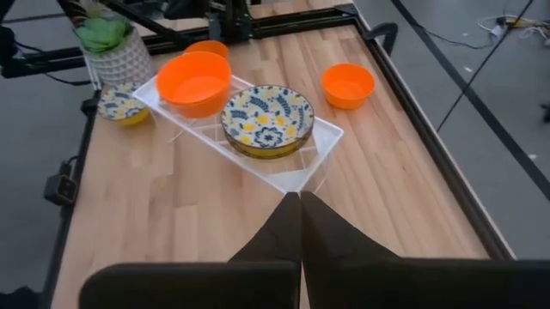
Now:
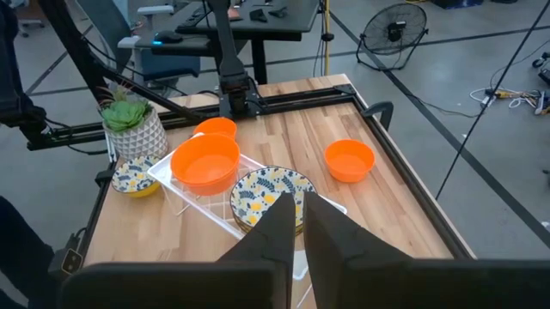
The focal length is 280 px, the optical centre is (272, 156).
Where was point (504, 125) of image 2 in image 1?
[510, 57]
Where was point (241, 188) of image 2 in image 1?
[232, 107]
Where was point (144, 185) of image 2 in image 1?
[133, 113]
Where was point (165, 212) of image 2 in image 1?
[156, 139]
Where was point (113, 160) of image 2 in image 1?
[97, 88]
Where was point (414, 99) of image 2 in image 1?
[419, 28]
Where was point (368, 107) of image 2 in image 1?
[370, 29]
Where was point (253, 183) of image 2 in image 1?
[245, 102]
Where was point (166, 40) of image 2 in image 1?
out of view
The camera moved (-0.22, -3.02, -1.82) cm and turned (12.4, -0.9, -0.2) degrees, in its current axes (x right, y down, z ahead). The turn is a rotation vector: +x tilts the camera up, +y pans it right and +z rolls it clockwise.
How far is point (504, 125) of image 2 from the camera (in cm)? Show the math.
In image 1: (510, 57)
Lens distortion: small
Without the rotation = (510, 57) rotated by (-12.4, 0.9, 0.2) degrees = (506, 121)
Disparity in y = 121 - 125 = -4 px, too small to triangulate
Depth ≈ 206.9 cm
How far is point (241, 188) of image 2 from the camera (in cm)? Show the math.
In image 1: (232, 107)
Lens distortion: small
Without the rotation = (232, 107) rotated by (-12.4, 0.9, 0.2) degrees = (237, 168)
Disparity in y = 168 - 188 = -20 px
Pixels from centre = 168 - 156 = 12 px
Depth = (focal length · move down - pixels from centre · move ahead) / disparity = (280 · (-3.02) - 12 · (-1.82)) / (-20) = (-845.6 - (-21.84)) / (-20) = -823.76 / (-20) = 41.2 cm
